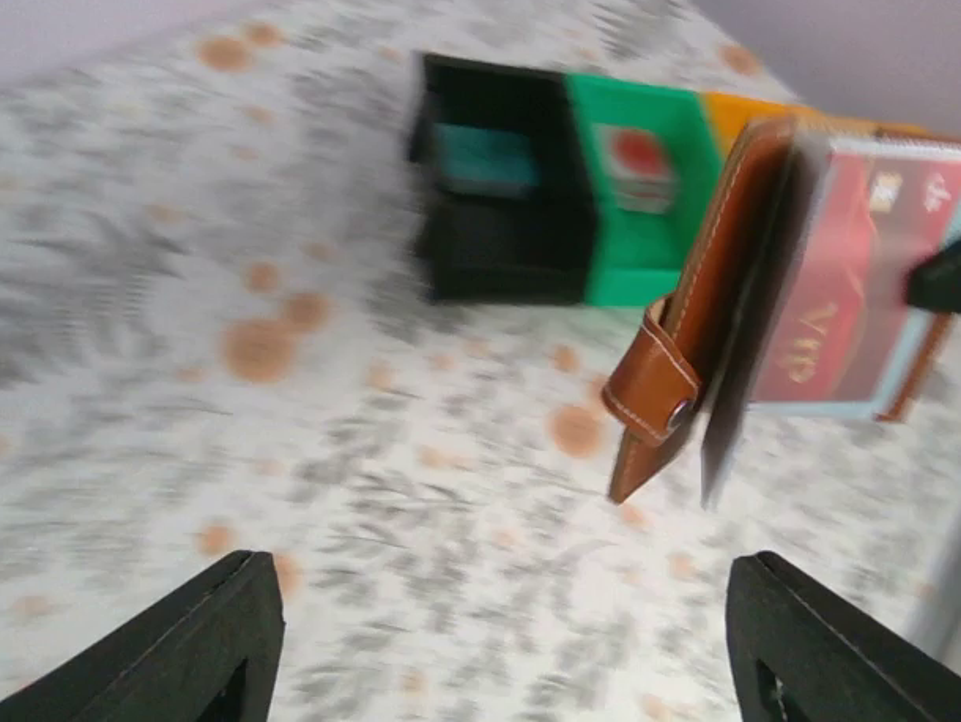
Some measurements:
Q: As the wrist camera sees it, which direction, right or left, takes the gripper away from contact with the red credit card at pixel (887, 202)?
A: Left
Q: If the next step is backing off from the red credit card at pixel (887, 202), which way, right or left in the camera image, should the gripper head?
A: Left
